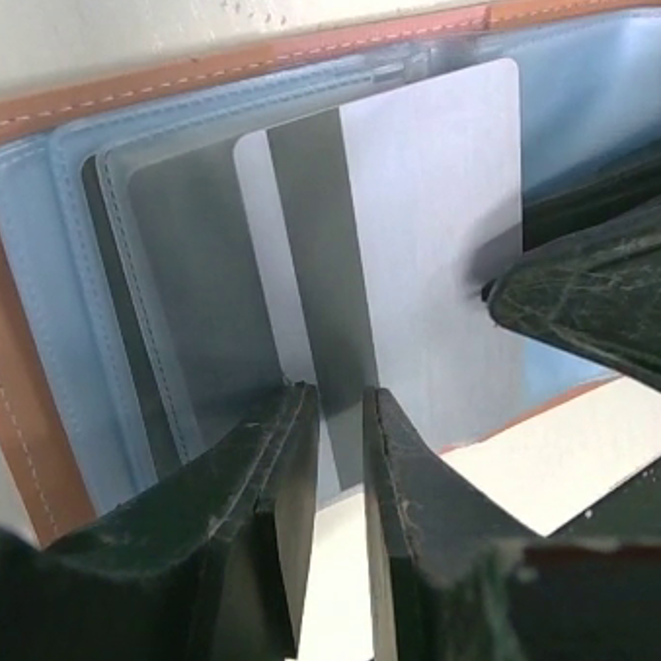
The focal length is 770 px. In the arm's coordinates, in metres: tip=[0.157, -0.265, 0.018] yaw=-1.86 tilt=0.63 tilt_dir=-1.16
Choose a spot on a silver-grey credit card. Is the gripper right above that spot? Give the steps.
Silver-grey credit card: at (416, 227)
Going straight down, the gripper lands at: (307, 368)
Offset right in the picture ~ 0.024 m
Offset up in the picture ~ 0.026 m
Picture right, in the arm's axes = (cos(yaw), sin(yaw)) = (cos(-1.86), sin(-1.86)) = (-0.285, -0.958)
Picture up, in the arm's axes = (-sin(yaw), cos(yaw)) = (0.958, -0.285)
Move = offset right * picture right + offset up * picture up = 0.024 * (-0.285, -0.958) + 0.026 * (0.958, -0.285) = (0.018, -0.030) m
New position = tip + move = (0.157, -0.265) + (0.018, -0.030) = (0.175, -0.295) m
Length of the move = sqrt(0.018**2 + (-0.030)**2) = 0.035 m
Lined up (within 0.02 m)? 0.035 >= 0.02, so no
